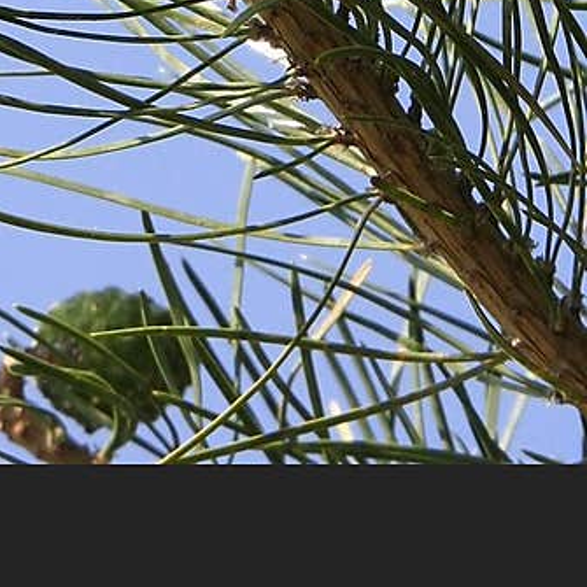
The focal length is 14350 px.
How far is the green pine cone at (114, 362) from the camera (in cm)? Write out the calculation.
Endpoints: (55, 305), (161, 416)
Physical span ≈ 2.1 cm
Apparent span = √((161 − 55)² + (416 − 305)²) = 153 px
Depth = focal length × physical span / apparent span = 14350 × 2.1 / 153 = 197.0 cm
